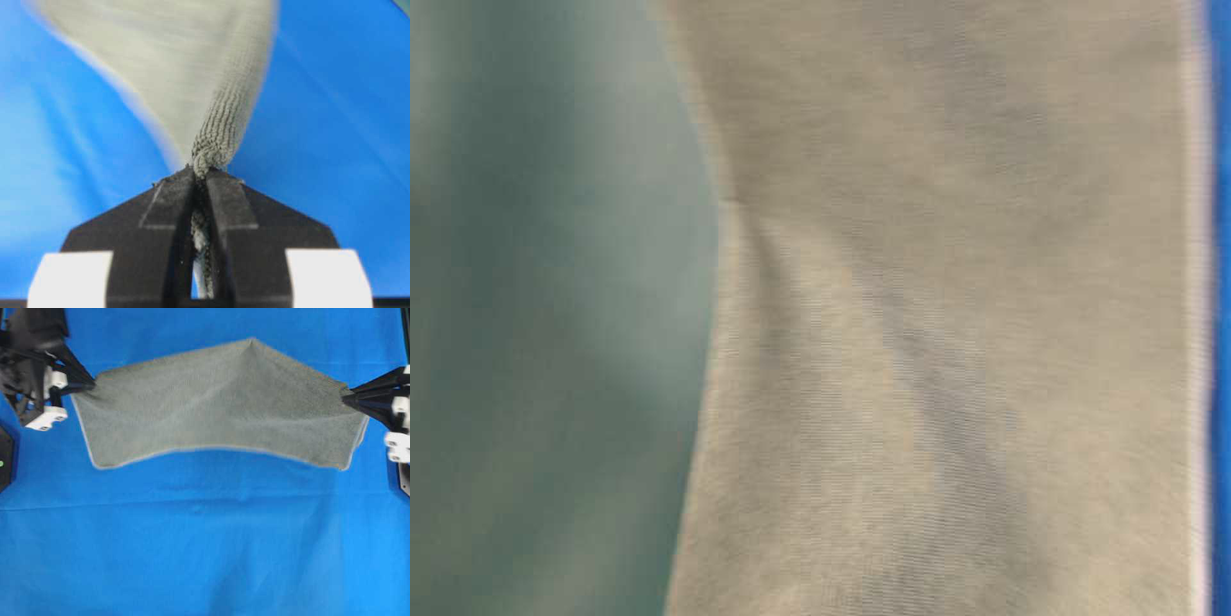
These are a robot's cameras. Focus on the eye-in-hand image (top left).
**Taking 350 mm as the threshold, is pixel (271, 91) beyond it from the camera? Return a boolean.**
True

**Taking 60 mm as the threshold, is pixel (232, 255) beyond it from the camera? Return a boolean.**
True

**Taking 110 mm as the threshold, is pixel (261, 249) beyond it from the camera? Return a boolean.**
False

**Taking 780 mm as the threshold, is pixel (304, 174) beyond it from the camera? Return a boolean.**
False

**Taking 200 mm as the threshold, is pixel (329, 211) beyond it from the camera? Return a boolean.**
True

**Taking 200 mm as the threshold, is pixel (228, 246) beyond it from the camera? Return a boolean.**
False

